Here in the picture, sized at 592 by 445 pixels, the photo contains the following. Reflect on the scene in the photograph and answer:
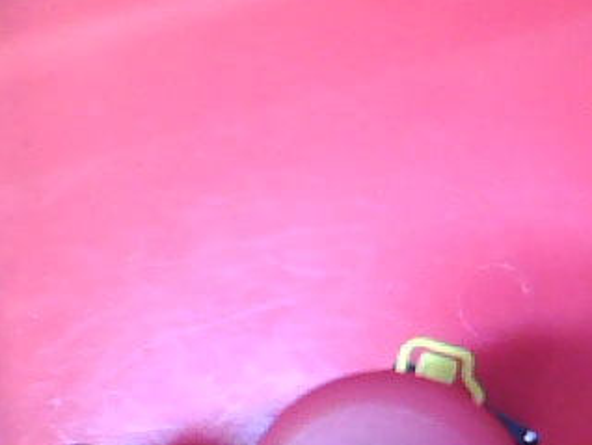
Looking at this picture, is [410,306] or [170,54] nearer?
[410,306]

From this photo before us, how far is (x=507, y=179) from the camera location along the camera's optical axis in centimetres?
19.3

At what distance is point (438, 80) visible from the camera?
0.201 m

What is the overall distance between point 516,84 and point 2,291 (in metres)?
0.121

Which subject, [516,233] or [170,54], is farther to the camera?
[170,54]

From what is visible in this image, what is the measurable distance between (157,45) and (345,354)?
0.083 m

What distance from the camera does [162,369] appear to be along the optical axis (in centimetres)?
19.6

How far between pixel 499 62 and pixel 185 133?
2.80 inches

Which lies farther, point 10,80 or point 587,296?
point 10,80

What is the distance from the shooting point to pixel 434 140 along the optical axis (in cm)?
19.8

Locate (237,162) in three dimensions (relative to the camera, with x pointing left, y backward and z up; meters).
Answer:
(0.013, -0.204, 0.013)

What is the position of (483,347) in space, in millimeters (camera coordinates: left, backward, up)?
(-39, -186, -26)

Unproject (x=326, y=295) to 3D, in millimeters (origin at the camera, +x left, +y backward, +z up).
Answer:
(-7, -194, -15)

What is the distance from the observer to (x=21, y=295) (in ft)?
0.674

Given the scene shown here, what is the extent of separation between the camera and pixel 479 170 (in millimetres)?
195

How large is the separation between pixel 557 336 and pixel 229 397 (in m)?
0.069

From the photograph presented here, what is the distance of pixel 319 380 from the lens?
0.624 ft

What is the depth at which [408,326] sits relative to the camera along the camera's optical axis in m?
0.190

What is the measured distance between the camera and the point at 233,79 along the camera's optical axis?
20.9 cm

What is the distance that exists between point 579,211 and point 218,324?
80 mm

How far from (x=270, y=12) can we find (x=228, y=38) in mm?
11
